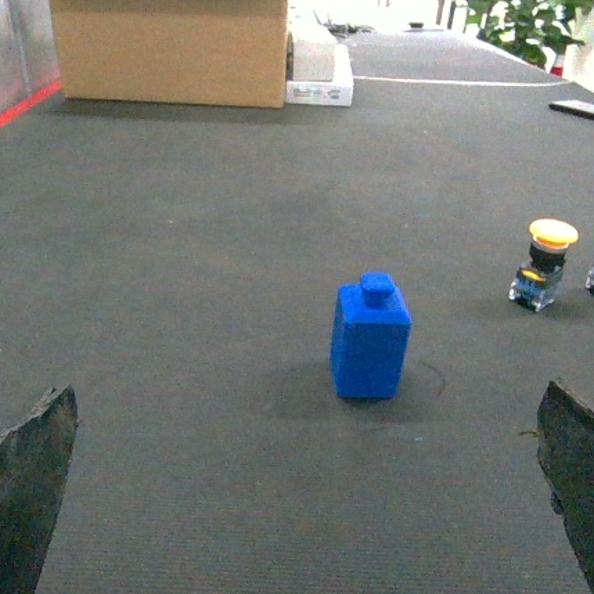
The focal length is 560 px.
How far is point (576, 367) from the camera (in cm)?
45.6
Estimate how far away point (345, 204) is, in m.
0.740
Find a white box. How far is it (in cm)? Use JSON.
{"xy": [335, 92], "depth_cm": 117.3}
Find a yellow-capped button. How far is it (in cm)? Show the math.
Position in the image: (551, 233)
Edge pixels: (531, 234), (578, 234)
Size in pixels = 578 - 531 = 47 px
Real size ≈ 3.9 cm
Distance from the camera = focal length · real size / size in pixels = 560 · 3.9 / 47 = 46.5 cm
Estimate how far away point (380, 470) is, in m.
0.364
